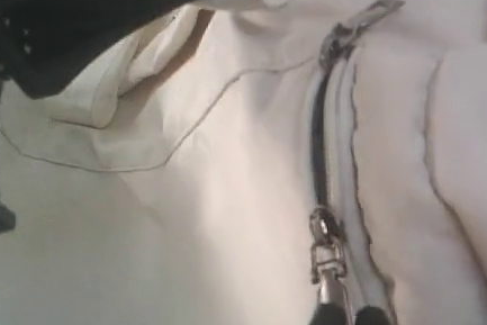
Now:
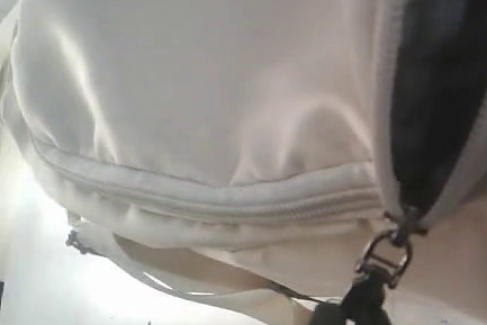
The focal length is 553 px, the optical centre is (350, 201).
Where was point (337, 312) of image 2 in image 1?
on the gripper
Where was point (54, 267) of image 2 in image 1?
out of view
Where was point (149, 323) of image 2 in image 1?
out of view
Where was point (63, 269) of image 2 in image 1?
out of view
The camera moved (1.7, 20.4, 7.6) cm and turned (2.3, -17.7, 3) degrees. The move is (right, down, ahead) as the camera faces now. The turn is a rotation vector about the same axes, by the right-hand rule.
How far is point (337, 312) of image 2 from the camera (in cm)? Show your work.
Match in image 1: it moves with the camera, so can't triangulate
Depth by eye ~ 11.1 cm
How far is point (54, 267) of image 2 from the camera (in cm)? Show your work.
Match in image 1: out of view, so can't triangulate
Depth by eye ~ 81.0 cm
